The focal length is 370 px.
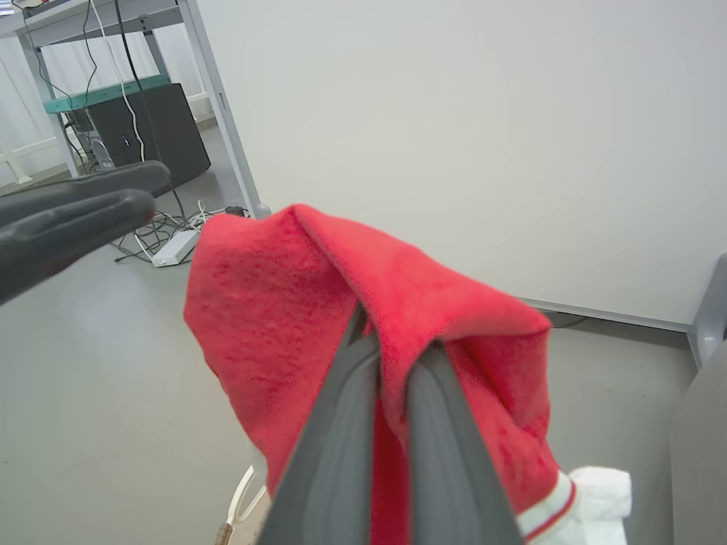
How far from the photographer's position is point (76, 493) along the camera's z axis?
0.651m

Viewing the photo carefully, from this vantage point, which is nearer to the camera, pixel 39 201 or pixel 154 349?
pixel 39 201

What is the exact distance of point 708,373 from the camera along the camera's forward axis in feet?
1.230

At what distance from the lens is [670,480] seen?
0.493m

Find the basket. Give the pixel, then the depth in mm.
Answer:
(241,496), 434 mm

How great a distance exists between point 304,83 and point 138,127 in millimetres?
1404

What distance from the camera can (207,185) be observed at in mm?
1979

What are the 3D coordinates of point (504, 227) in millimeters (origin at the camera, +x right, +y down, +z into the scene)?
(267, -86, 679)

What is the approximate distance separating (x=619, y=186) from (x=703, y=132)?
0.125 metres

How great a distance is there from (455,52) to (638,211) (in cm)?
38.7

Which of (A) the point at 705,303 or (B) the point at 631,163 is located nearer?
(B) the point at 631,163

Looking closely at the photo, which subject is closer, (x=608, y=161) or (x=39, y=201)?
(x=39, y=201)

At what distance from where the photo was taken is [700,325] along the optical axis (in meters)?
0.595

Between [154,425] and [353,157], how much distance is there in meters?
0.660

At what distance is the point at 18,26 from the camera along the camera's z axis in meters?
1.138

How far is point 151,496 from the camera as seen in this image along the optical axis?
0.626 meters

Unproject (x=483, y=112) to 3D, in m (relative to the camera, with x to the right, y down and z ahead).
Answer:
(0.195, -0.262, 0.583)

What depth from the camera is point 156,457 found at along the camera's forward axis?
0.688 metres
